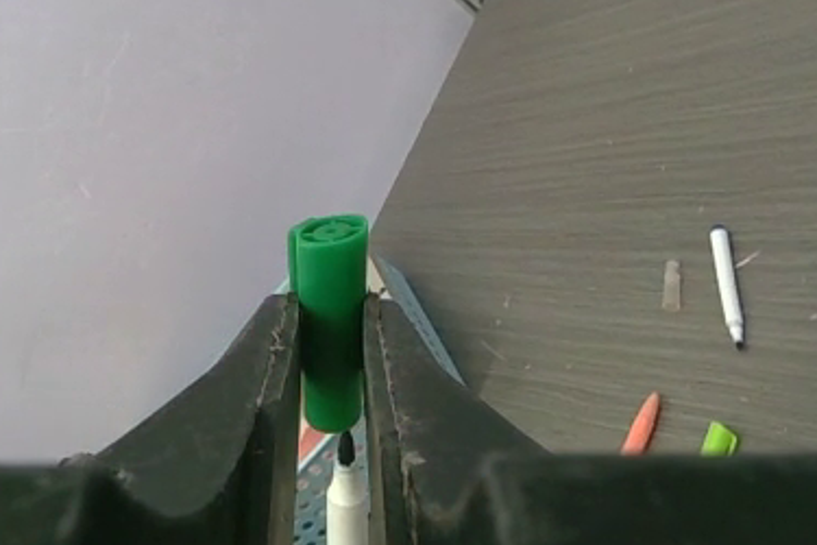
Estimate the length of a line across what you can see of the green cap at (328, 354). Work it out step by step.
True size ≈ 3.8 cm
Endpoints: (328, 216), (328, 432)
Size in the image = 432 - 216 = 216 px
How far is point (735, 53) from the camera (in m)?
0.600
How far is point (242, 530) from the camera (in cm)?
6.8
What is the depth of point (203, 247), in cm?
85.2
